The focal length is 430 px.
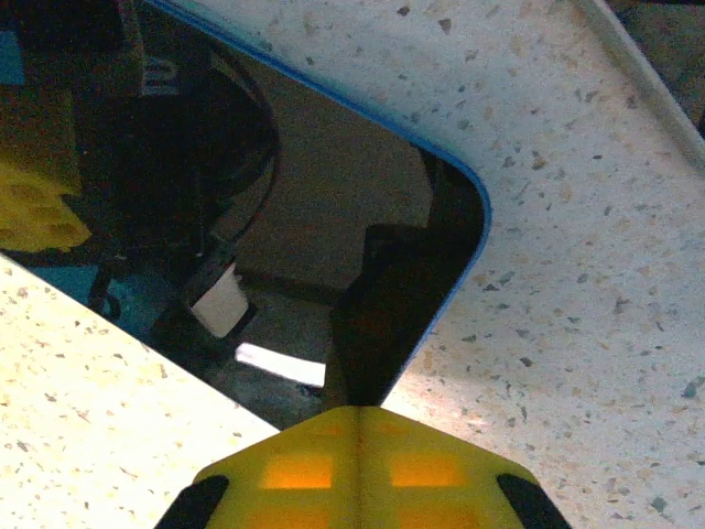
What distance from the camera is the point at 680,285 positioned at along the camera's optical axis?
88mm

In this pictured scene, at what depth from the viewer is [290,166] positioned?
0.302 feet

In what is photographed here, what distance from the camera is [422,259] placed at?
3.62 inches

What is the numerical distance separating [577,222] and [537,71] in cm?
3.1

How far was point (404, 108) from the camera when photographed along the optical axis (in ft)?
0.290

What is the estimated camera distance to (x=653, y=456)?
3.92 inches

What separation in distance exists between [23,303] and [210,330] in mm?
62

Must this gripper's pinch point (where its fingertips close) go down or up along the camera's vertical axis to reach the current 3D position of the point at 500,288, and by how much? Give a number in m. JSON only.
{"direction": "up", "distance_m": 0.030}

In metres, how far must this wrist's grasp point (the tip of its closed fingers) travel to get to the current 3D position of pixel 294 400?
0.026

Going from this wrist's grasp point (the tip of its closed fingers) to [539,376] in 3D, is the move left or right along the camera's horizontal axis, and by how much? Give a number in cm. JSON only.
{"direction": "right", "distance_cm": 4.2}

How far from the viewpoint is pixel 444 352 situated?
0.337 ft

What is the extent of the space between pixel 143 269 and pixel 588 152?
10.4 cm

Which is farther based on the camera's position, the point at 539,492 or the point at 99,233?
the point at 99,233

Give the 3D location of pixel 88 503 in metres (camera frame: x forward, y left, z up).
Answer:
(0.146, 0.091, -0.080)

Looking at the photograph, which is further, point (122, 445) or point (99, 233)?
point (122, 445)

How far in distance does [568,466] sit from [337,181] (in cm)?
8.9

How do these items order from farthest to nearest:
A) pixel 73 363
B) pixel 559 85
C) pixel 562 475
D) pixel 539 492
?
pixel 73 363 → pixel 562 475 → pixel 559 85 → pixel 539 492

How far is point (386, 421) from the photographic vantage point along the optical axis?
8.2 cm

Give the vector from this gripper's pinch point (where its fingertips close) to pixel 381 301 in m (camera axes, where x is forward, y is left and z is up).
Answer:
(0.004, -0.005, 0.027)

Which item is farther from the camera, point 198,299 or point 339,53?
point 198,299

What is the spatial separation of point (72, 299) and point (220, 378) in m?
0.048

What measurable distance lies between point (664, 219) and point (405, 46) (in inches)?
2.43

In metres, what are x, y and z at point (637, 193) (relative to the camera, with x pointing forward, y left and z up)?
(0.084, -0.056, 0.015)

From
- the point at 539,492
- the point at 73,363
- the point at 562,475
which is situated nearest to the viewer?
the point at 539,492

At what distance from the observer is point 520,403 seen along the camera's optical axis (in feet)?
0.337

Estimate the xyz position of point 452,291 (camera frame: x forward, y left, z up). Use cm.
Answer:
(9.5, -2.1, -0.5)

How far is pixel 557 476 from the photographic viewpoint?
106 millimetres
